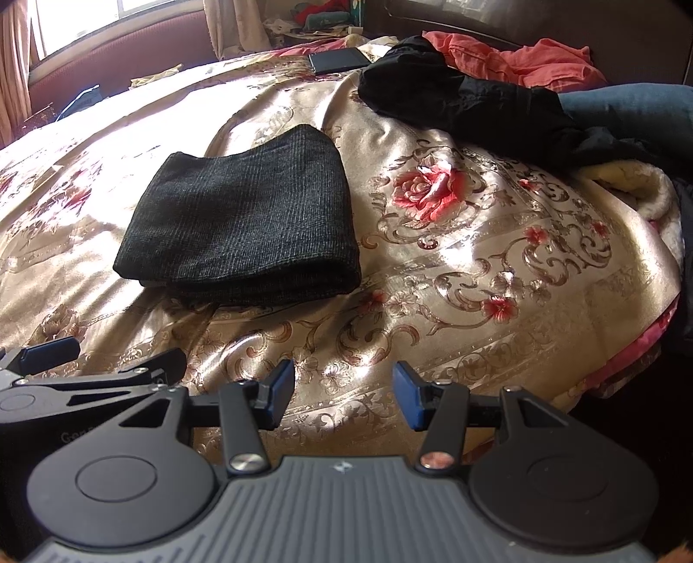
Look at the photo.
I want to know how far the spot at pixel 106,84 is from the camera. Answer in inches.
50.9 in, roughly.
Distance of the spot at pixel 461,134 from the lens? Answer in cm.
Its depth is about 38.1 cm.
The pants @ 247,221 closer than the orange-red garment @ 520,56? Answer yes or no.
Yes
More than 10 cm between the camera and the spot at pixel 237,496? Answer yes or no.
No
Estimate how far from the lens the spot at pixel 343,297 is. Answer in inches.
Depth: 10.5 in.
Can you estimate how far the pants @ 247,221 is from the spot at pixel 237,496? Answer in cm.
Close to 26.8 cm.
